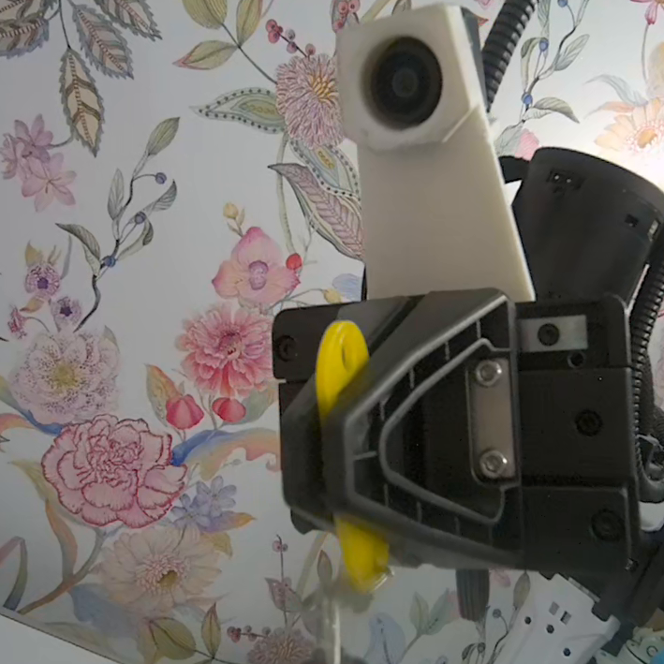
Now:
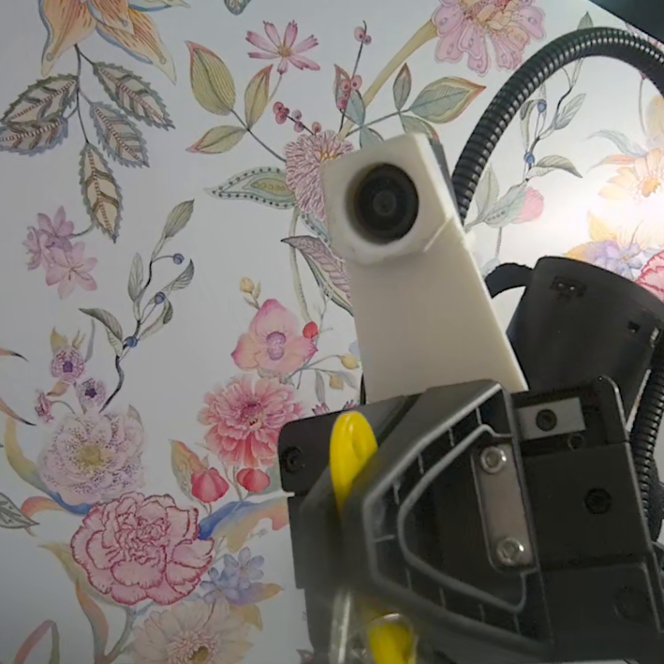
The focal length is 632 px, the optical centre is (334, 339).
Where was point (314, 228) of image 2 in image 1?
[302, 157]
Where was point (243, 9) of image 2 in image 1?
out of view
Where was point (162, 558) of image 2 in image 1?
[134, 482]
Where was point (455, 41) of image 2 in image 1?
out of view
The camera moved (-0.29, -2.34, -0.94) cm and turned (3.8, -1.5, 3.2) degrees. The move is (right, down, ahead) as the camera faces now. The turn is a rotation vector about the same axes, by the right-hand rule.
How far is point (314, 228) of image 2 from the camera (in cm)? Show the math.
Same point in image 1: (302, 157)
Lens distortion: small, but non-square pixels can throw off triangulation
Depth ≈ 75.3 cm
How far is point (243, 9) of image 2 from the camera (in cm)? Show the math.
Same point in image 1: out of view, so can't triangulate
Depth ≈ 72.8 cm
